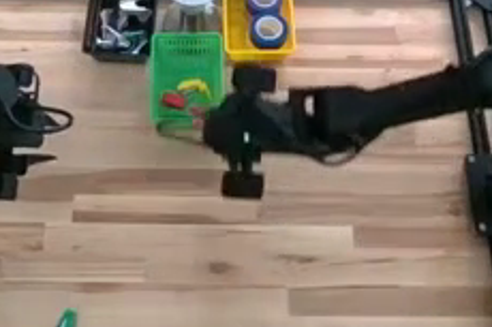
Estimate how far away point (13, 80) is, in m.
0.898
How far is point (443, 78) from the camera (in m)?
0.724
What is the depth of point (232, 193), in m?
0.923
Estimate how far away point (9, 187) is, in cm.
87.1
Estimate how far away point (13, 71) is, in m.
0.902
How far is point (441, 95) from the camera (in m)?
0.719
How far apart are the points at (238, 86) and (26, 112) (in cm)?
28.5
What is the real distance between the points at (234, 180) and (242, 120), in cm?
14.8
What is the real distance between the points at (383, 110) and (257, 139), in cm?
15.3
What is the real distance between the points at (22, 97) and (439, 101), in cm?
48.7
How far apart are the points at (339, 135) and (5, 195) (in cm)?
42.3
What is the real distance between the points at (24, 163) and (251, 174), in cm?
30.5
